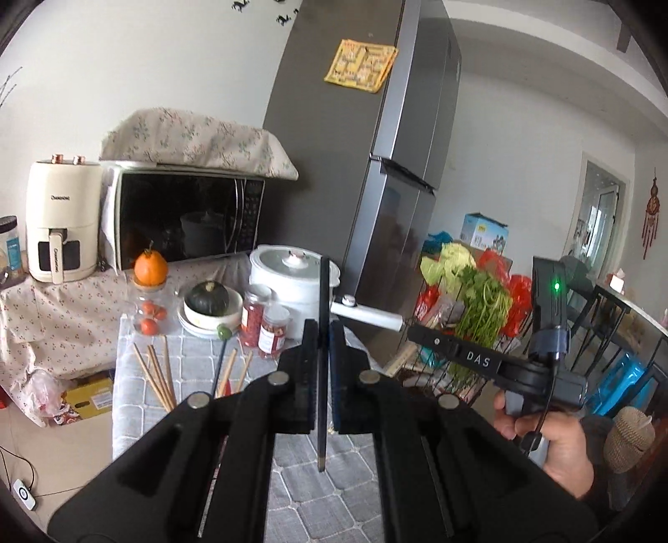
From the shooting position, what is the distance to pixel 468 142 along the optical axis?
7.958ft

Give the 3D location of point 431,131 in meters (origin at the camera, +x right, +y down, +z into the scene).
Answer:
(0.475, -0.571, 0.941)

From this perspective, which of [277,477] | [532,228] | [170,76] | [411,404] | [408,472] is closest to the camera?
[408,472]

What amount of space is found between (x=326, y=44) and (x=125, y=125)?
2.688 ft

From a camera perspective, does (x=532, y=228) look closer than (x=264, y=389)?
No

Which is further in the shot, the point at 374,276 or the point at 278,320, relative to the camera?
the point at 374,276

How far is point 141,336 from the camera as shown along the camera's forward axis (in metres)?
0.472

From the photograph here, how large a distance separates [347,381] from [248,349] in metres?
0.541

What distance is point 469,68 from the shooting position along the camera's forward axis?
2.138m

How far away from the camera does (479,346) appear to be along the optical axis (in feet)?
0.480

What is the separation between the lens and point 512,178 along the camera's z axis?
2176 millimetres

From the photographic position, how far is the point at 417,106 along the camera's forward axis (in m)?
0.729

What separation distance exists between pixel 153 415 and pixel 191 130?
0.603 meters

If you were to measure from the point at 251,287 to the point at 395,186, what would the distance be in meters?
0.564

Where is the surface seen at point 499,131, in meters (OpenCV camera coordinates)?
(2.036, -1.515, 2.157)

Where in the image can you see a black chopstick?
(322, 333)

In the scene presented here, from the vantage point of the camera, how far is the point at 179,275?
67.0cm

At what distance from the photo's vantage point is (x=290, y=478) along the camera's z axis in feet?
0.950
